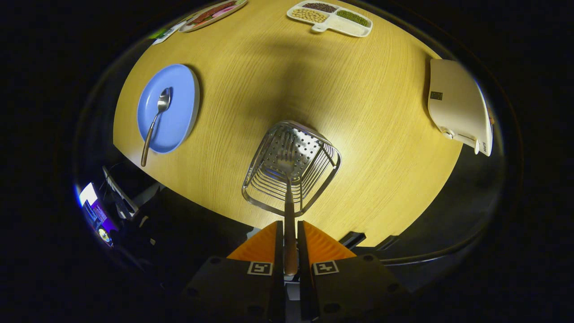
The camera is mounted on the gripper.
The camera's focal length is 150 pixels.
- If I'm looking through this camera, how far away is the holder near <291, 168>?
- Depth: 23.9 centimeters.
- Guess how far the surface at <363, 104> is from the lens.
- Depth: 18.9 centimeters.
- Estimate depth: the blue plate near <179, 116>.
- 21.1 centimeters, roughly.
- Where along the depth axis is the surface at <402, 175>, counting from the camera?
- It's 23.5 centimeters away.
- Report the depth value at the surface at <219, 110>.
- Its depth is about 21.4 centimeters.
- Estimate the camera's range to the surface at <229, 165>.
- The depth is 25.6 centimeters.
